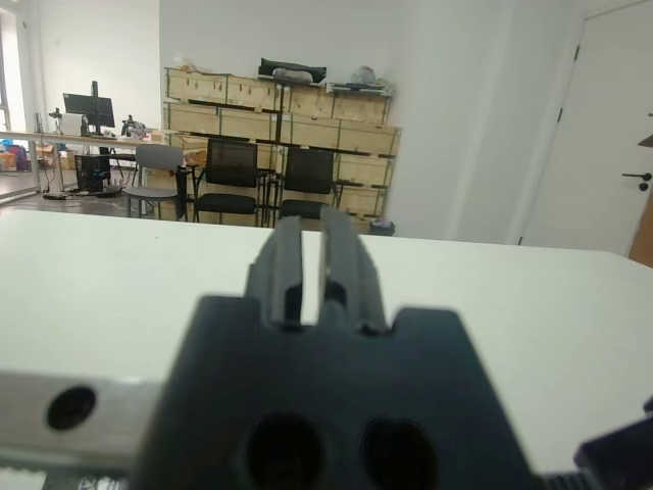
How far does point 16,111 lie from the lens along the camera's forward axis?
3.455 m

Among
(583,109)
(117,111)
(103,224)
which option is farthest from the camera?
(117,111)

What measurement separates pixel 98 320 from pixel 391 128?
9.628 feet

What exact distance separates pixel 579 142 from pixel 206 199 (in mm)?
2725

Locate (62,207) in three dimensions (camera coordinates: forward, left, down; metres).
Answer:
(3.019, 2.483, -0.391)

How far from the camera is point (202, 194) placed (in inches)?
98.59

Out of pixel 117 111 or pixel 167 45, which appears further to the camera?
pixel 117 111

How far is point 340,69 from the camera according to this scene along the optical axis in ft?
9.171

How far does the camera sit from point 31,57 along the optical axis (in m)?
3.363

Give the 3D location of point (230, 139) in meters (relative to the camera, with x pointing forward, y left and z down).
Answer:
(2.646, 0.691, -0.942)

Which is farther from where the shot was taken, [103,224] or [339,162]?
[339,162]

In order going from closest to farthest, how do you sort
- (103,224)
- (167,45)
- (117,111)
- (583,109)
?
(103,224), (583,109), (167,45), (117,111)

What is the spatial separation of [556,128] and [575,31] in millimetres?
721

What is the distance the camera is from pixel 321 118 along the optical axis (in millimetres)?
2748

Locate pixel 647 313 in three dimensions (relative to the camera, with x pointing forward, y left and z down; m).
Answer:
(0.424, -0.499, 0.099)

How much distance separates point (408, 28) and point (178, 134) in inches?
87.56

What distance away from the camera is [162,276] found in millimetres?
405

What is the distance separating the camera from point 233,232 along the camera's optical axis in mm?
626

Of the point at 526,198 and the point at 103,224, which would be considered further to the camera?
the point at 526,198

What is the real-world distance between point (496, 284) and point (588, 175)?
2.258 metres

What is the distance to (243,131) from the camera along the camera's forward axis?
2713 millimetres

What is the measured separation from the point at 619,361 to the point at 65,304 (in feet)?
1.957

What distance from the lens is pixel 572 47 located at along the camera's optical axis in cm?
221.1
